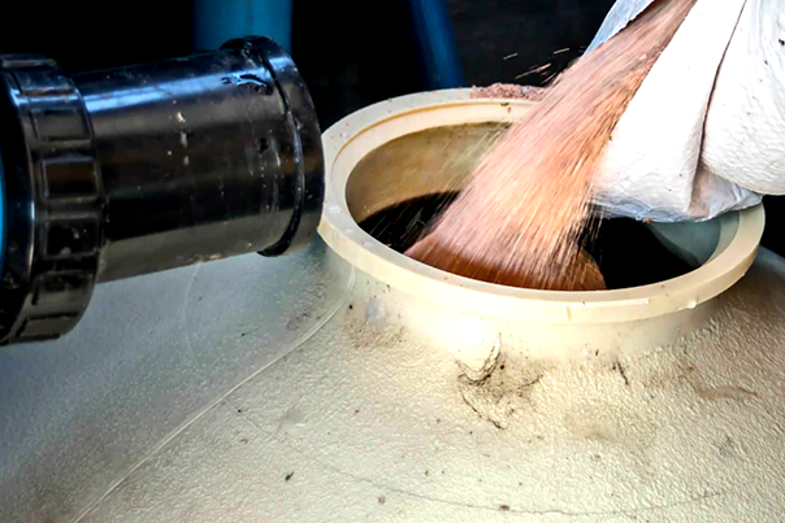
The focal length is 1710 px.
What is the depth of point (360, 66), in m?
1.224
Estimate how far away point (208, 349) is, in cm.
72.9
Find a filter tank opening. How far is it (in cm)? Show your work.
Pixel: (443, 171)
Opposite edges: (358, 166), (695, 265)
Size in the image = √((695 − 358)² + (265 − 166)²) = 351 px
Real size ≈ 17.2 cm
Depth = focal length × real size / size in the image = 1710 × 17.2 / 351 = 83.8 cm
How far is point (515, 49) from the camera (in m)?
1.288
